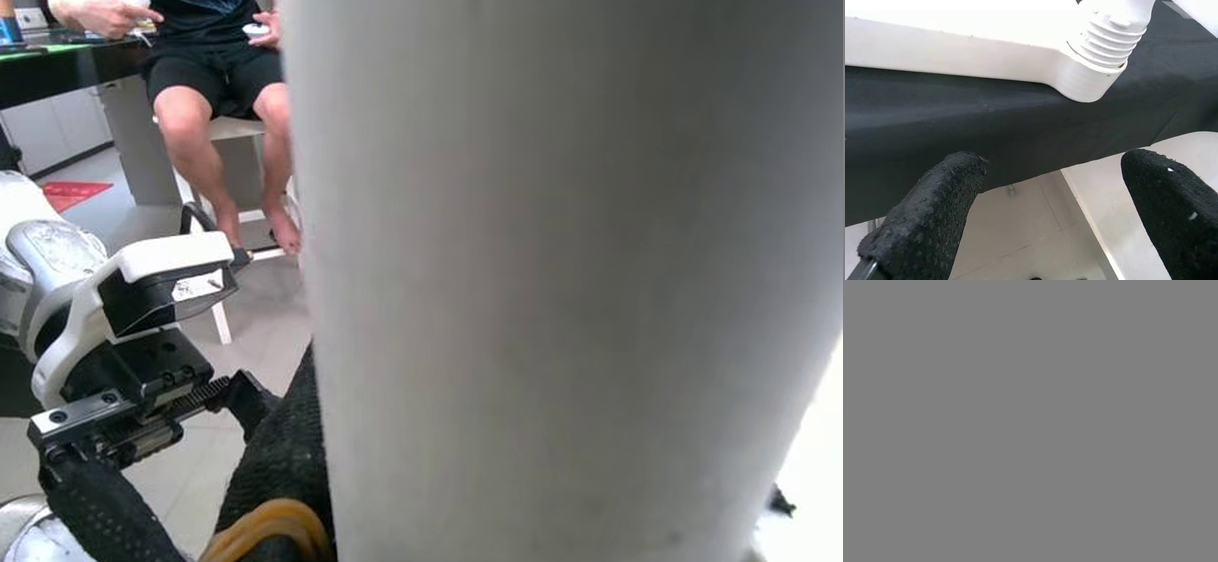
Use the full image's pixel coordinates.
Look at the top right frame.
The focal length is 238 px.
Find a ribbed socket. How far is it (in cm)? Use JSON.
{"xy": [1104, 44], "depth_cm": 16.5}
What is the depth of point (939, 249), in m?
0.064
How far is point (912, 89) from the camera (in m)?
0.167
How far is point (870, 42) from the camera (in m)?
0.151
